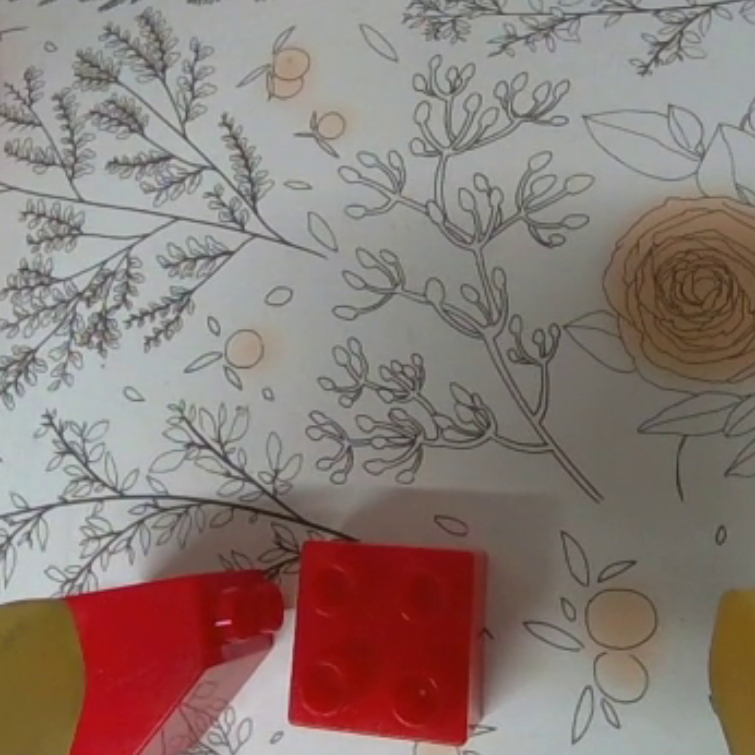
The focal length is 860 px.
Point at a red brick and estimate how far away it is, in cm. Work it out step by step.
Pixel: (387, 636)
Edge pixels: (382, 737), (394, 545)
Span in the image = √((394 - 382)² + (737 - 545)²) = 192 px
Actual span ≈ 3.1 cm
Depth = focal length × actual span / span in the image = 860 × 3.1 / 192 = 13.9 cm
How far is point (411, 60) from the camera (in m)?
0.196
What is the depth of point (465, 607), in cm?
14.5
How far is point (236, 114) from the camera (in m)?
0.204
